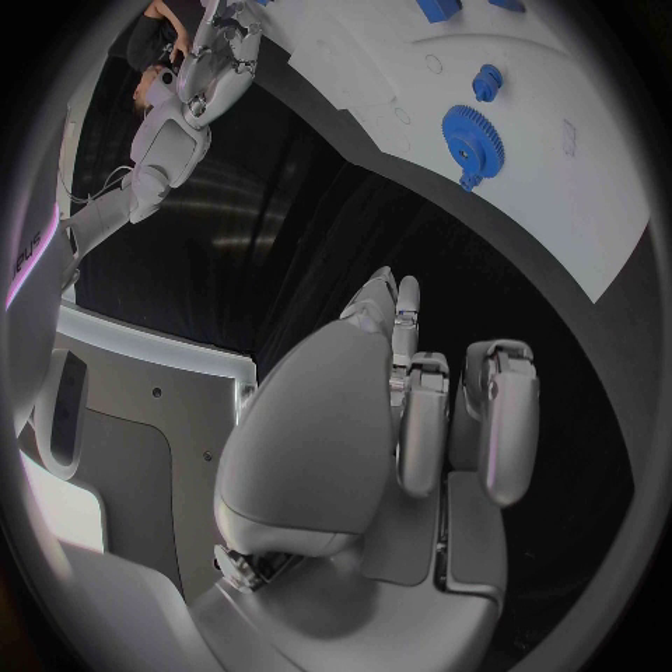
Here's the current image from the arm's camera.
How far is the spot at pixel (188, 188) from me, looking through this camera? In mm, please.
~646 mm.

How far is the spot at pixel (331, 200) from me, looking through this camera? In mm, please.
~887 mm.

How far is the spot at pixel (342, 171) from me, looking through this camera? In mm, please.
~838 mm.

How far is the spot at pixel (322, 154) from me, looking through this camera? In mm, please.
~769 mm.

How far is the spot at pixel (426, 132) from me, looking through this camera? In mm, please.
~164 mm.

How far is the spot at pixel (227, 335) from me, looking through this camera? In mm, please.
~1404 mm.

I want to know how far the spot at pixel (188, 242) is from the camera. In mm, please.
~829 mm.

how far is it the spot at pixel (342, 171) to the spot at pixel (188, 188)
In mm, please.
~767 mm.

